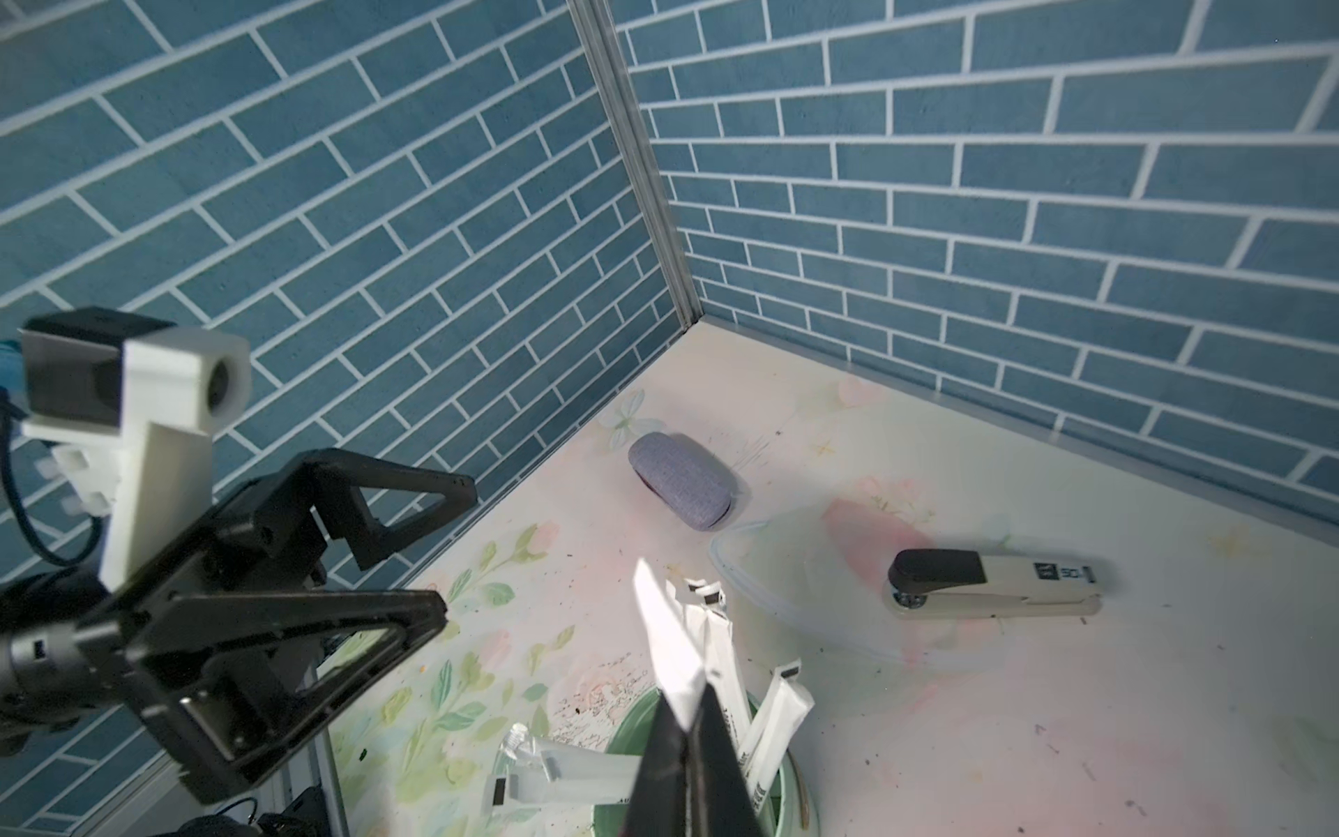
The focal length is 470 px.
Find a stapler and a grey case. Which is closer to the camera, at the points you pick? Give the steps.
Stapler: at (941, 582), depth ≈ 36.9 cm
Grey case: at (671, 469), depth ≈ 55.5 cm
Comparison: 36.9 < 55.5
Answer: stapler
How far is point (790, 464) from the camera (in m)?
0.552
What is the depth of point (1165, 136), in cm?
31.2
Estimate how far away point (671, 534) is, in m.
0.541
